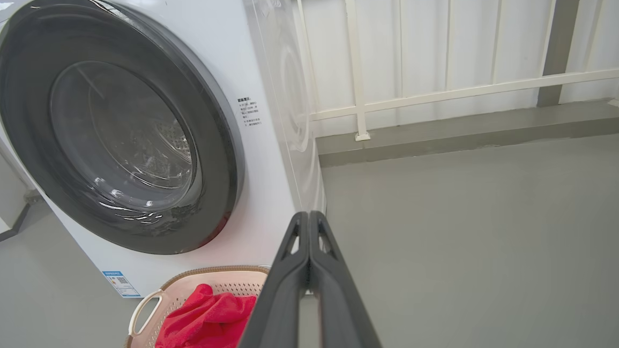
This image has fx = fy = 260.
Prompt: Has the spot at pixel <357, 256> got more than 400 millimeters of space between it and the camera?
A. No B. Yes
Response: B. Yes

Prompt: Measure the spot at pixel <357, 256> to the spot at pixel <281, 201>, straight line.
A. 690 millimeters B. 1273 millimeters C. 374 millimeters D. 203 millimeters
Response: C. 374 millimeters

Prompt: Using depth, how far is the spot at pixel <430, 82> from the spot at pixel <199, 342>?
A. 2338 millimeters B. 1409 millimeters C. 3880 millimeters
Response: B. 1409 millimeters

